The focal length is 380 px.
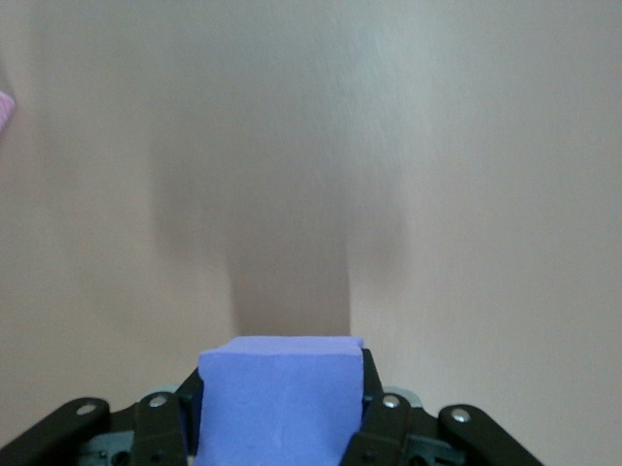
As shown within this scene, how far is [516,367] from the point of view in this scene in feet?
0.68

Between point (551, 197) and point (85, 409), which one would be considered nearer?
point (85, 409)

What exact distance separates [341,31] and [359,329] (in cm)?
17.6

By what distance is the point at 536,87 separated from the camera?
0.21 meters

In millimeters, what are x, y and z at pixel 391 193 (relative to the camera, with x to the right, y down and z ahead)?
(44, -25, 216)

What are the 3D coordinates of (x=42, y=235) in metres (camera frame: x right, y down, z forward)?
(-0.170, -0.001, 0.234)

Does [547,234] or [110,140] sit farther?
[110,140]

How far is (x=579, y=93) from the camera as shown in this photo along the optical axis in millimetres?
209

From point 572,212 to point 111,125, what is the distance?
0.28 metres

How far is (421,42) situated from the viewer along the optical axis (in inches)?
8.59

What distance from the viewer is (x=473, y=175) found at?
0.697ft

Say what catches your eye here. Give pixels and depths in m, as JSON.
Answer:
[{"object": "purple block", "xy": [281, 397], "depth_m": 0.124}]

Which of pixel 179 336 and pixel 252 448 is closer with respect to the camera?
pixel 252 448

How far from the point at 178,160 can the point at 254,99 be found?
5.9 centimetres

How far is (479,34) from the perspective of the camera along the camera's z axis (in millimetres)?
216

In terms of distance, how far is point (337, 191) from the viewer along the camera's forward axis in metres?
0.22

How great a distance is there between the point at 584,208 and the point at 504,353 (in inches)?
3.62

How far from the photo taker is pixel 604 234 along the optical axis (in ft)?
0.67
